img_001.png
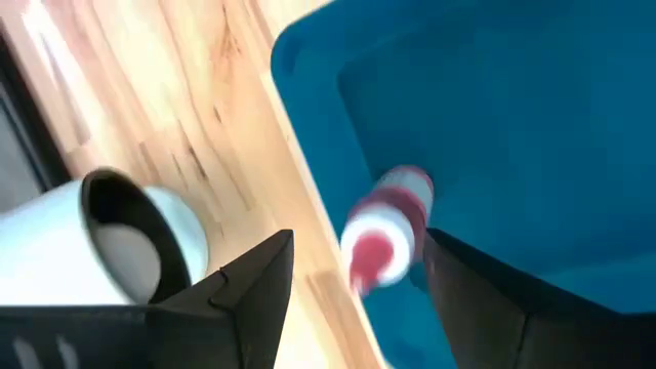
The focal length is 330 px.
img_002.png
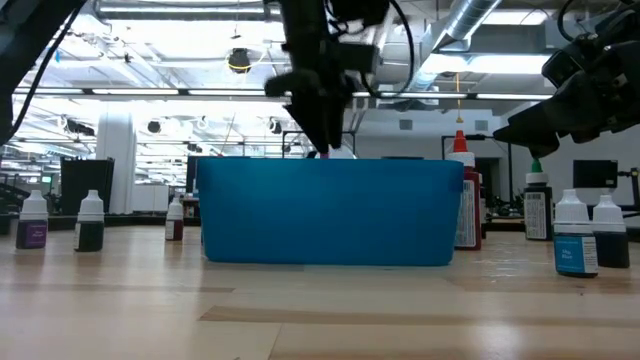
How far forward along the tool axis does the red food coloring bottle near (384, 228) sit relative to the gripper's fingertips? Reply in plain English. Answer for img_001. I'd say 1.3 centimeters.
